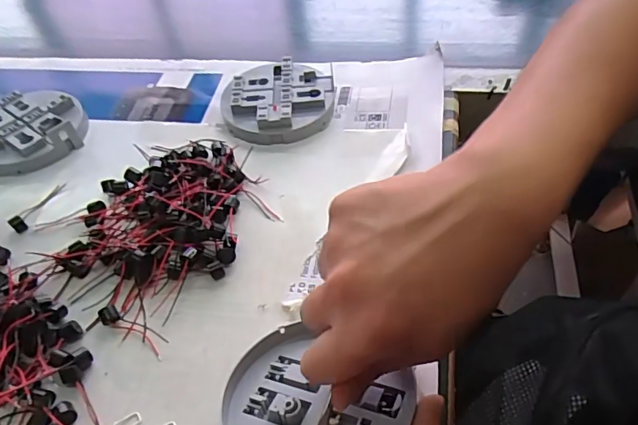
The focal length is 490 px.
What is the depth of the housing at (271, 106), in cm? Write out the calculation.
Edges: (220, 101), (335, 101)
True size ≈ 10.5 cm
Size in the image = 335 − 220 = 115 px
Distance = focal length × true size / size in the image = 490 × 10.5 / 115 = 44.7 cm
